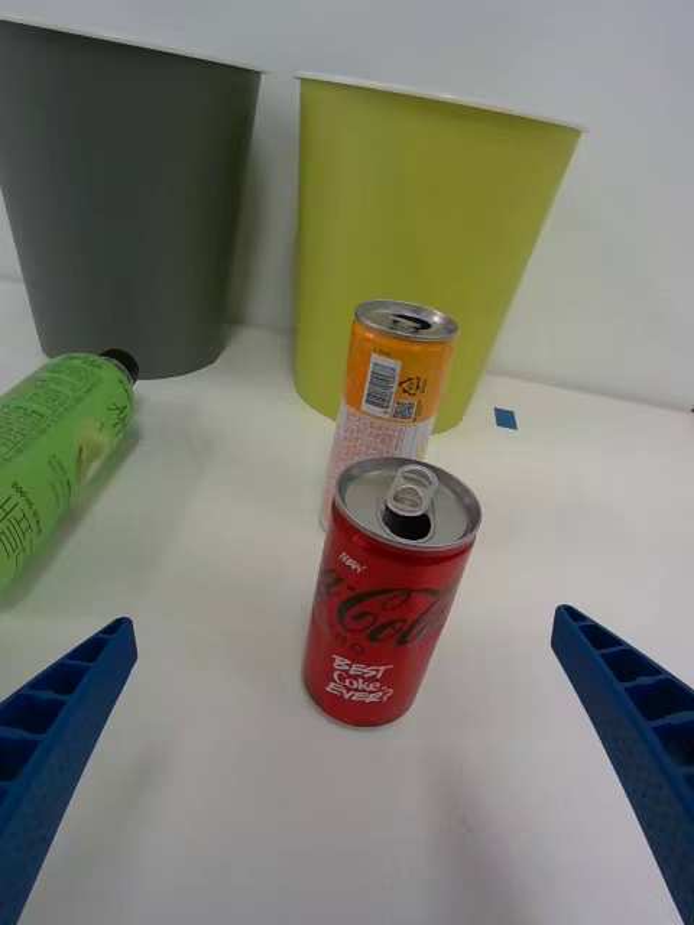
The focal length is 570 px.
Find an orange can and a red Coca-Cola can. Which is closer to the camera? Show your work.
Orange can: pixel (396, 367), depth ≈ 26.5 cm
Red Coca-Cola can: pixel (393, 557), depth ≈ 18.2 cm
Comparison: 18.2 < 26.5
Closer to the camera: red Coca-Cola can
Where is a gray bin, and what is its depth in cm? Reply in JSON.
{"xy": [126, 197], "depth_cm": 38.0}
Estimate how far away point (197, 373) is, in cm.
49.2
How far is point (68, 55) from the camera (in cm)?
32.6
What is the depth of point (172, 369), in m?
0.478
